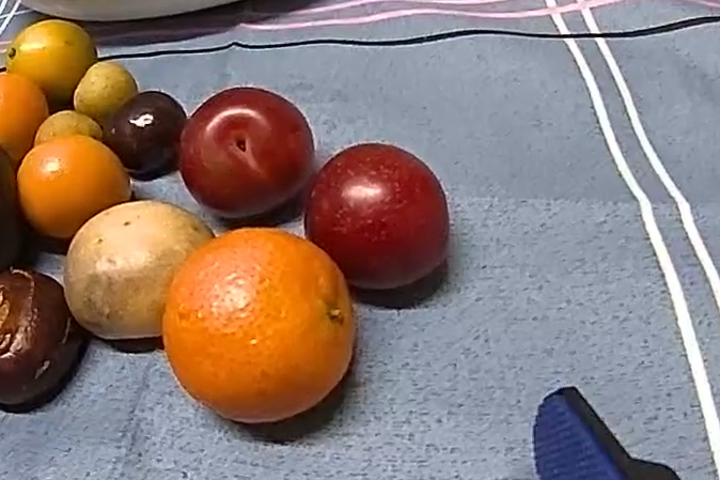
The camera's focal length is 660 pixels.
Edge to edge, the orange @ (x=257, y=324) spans 1.7 in.
